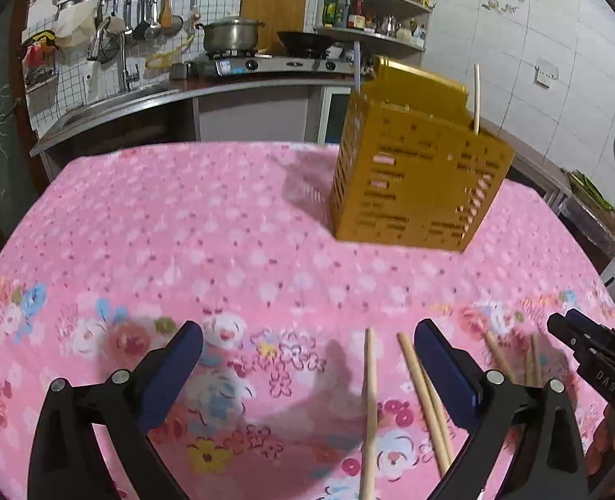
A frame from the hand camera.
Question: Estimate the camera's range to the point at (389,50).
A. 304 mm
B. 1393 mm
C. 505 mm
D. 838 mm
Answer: B

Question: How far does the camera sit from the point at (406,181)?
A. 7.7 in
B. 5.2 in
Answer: A

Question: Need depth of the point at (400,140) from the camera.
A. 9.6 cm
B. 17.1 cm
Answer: B

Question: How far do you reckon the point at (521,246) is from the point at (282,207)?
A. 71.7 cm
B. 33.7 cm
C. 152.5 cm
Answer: B

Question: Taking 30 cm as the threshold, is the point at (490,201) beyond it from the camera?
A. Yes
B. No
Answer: B

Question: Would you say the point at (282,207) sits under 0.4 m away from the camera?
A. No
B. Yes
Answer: B

